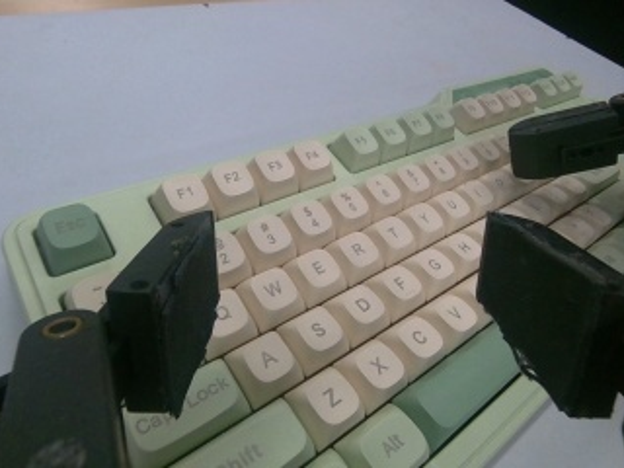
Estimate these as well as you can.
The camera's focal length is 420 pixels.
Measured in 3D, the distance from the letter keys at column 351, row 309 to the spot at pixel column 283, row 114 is 16.2 centimetres.
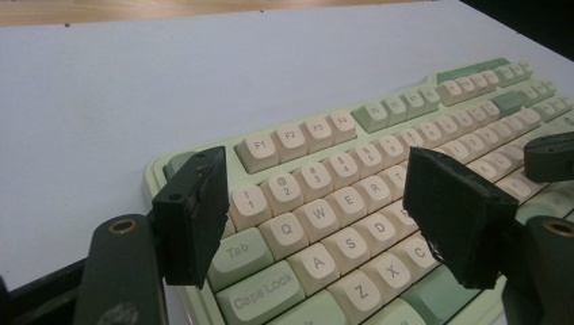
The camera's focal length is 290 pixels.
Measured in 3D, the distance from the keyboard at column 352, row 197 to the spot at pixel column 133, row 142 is 14.2 centimetres.
